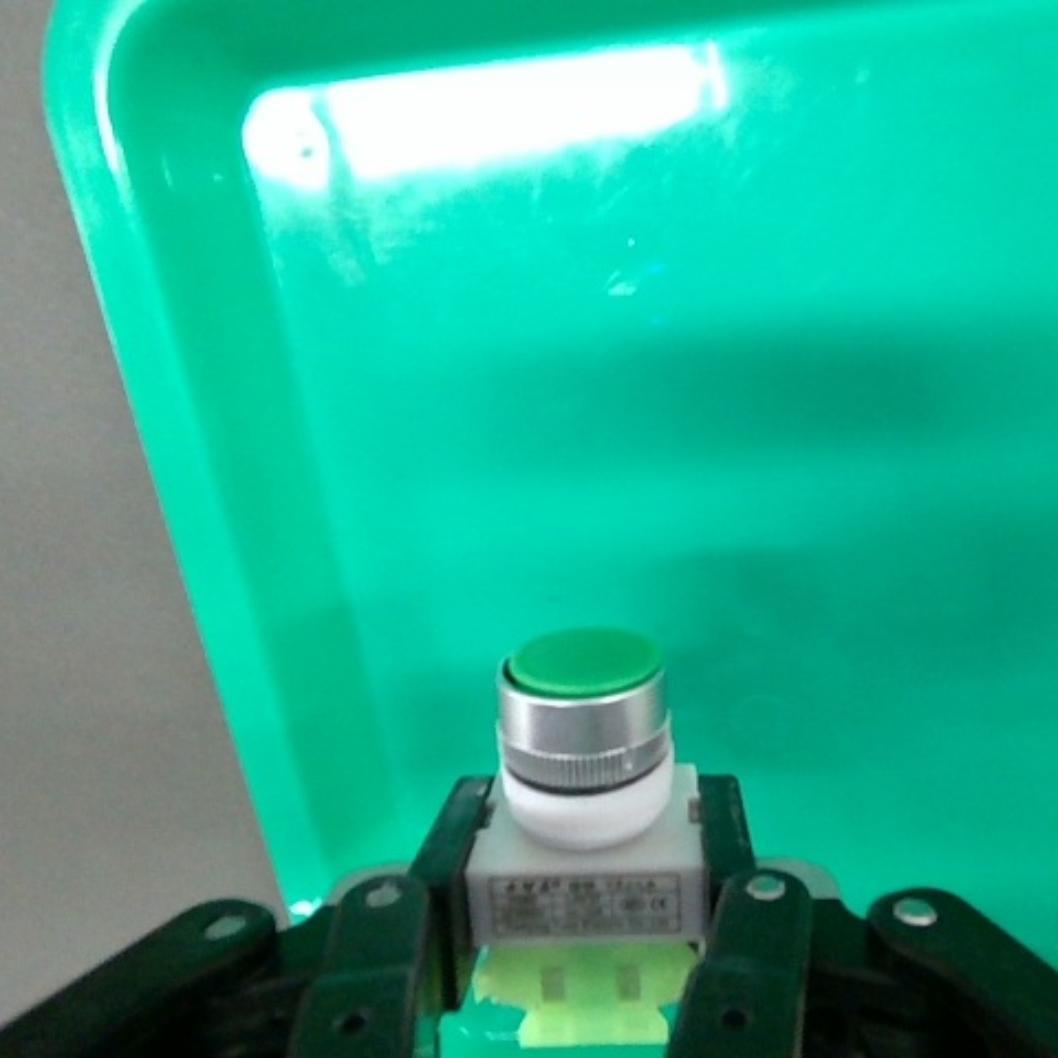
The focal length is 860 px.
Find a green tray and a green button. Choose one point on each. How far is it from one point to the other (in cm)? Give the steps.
Green tray: pixel (878, 353), depth ≈ 20.5 cm
Green button: pixel (580, 662), depth ≈ 13.9 cm
Difference across the image ≈ 9.2 cm
Depth difference = 20.5 − 13.9 = 6.6 cm
Total distance = √(difference across the image² + depth difference²) = √(9.2² + 6.6²) = 11.3 cm
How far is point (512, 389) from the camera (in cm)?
20.9
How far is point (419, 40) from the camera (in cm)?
18.2
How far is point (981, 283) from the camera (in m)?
0.199
